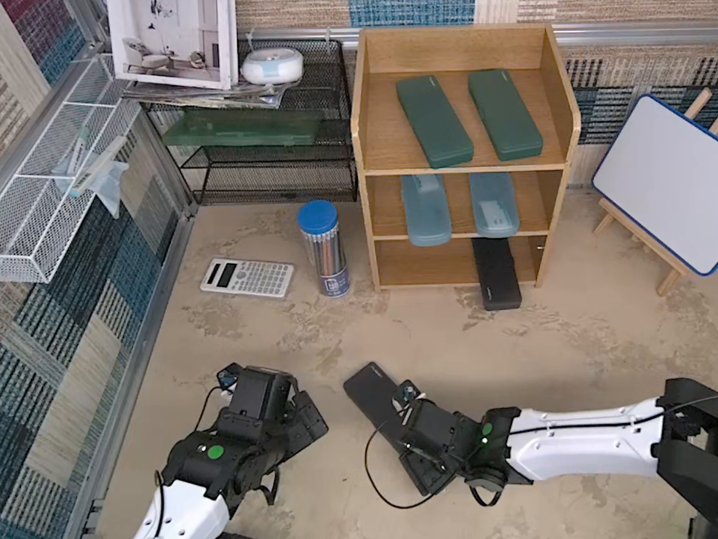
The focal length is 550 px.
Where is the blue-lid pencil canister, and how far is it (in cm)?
(318, 221), 93.3 cm
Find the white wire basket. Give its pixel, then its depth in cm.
(23, 239), 71.3 cm
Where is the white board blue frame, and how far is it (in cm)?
(710, 196), 89.2 cm
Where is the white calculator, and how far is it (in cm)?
(220, 276), 108.5 cm
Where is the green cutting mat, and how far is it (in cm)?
(205, 127), 100.2 cm
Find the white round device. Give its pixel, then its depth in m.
(265, 65), 0.887 m
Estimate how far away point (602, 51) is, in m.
1.017
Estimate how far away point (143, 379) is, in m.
0.969
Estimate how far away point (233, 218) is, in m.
1.205
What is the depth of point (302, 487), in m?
0.846
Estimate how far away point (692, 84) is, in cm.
106.7
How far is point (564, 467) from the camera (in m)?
0.568
